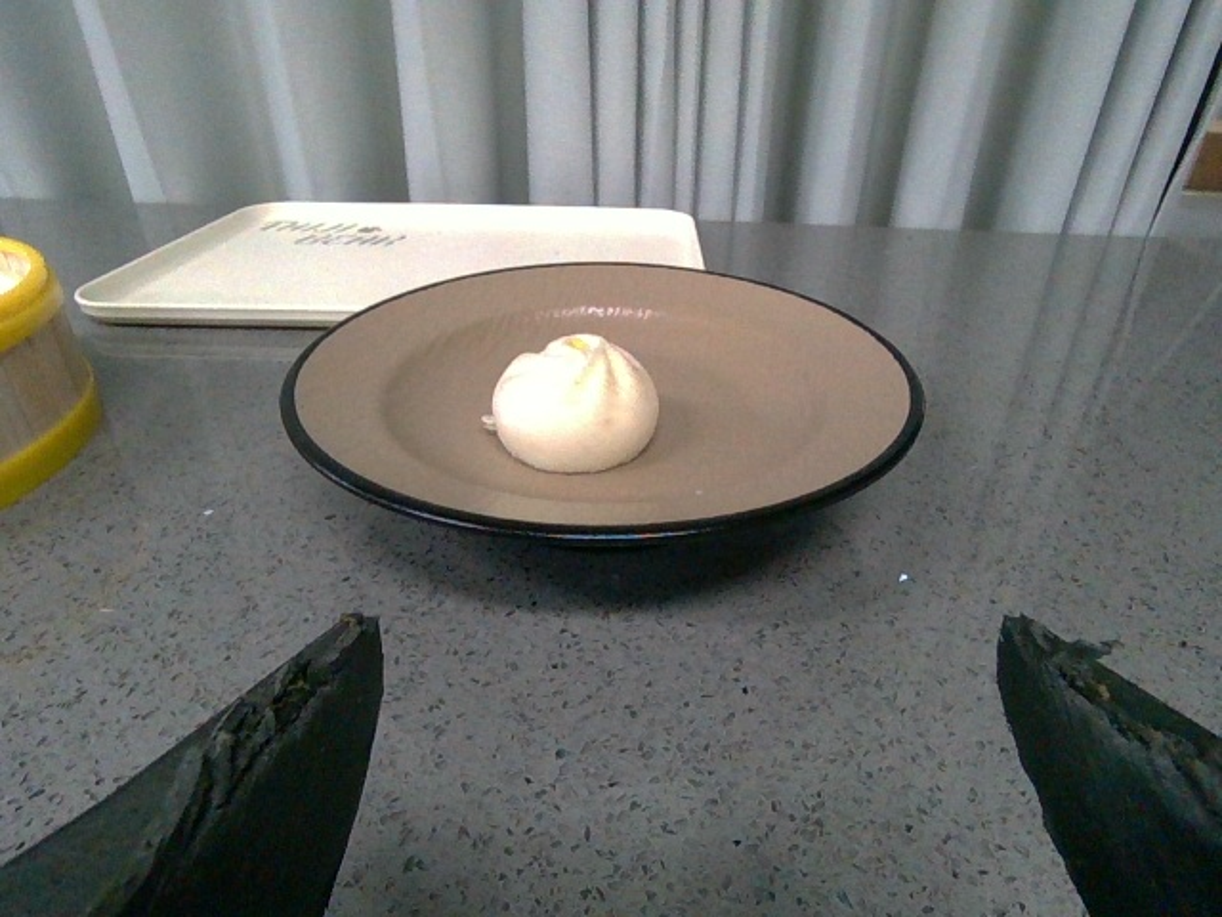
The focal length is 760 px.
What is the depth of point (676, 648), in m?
0.225
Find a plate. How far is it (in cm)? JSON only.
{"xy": [804, 413], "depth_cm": 28.3}
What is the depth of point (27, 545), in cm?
26.6
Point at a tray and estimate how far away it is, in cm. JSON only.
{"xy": [380, 258], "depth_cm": 56.7}
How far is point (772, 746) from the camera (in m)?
0.195
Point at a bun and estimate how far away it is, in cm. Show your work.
Pixel: (571, 405)
Opposite edges: (507, 368), (645, 447)
Span in pixels = sqrt((645 - 507)^2 + (447 - 368)^2) = 159 px
Actual span: about 5.5 cm
Depth = focal length * actual span / span in pixels = 760 * 5.5 / 159 = 26.3 cm
